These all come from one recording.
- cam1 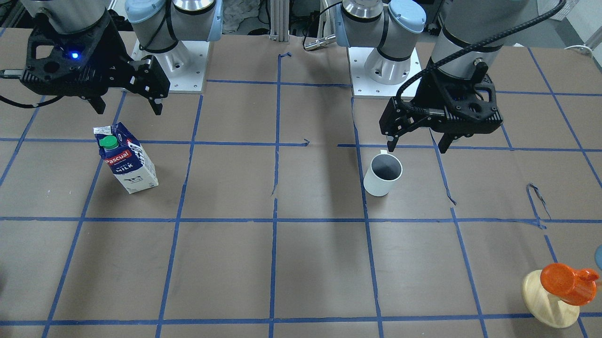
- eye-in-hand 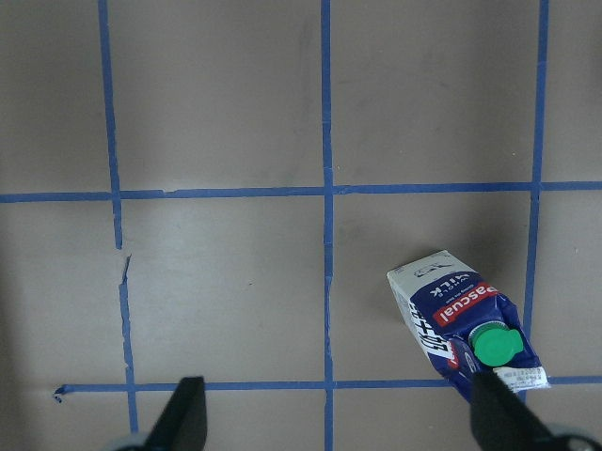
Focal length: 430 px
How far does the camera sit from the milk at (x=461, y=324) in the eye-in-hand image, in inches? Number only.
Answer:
13.2
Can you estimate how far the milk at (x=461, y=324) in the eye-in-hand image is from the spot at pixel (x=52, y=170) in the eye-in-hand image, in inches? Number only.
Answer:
18.1
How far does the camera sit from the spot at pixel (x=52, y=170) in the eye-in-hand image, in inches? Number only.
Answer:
19.5
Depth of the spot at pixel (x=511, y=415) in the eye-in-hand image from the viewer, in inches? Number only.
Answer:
4.6
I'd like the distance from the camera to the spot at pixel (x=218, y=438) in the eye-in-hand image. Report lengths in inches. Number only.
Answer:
21.5
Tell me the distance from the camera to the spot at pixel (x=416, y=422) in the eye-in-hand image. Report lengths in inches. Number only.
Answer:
21.3
